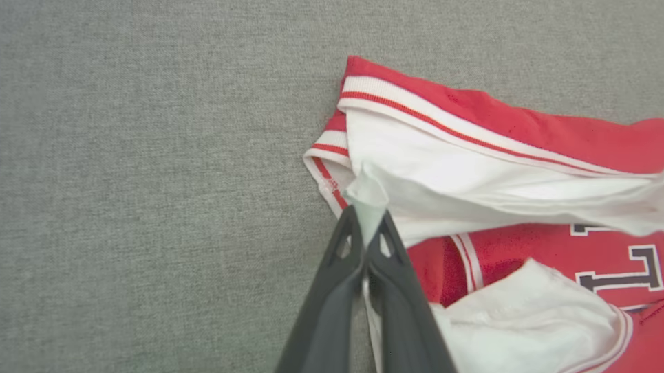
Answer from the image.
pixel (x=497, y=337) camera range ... 13.2 centimetres
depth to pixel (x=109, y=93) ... 16.0 centimetres
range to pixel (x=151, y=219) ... 14.7 centimetres
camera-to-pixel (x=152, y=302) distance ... 14.0 centimetres
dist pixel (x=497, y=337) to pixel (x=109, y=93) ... 20.2 centimetres
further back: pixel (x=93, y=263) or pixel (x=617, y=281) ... pixel (x=617, y=281)
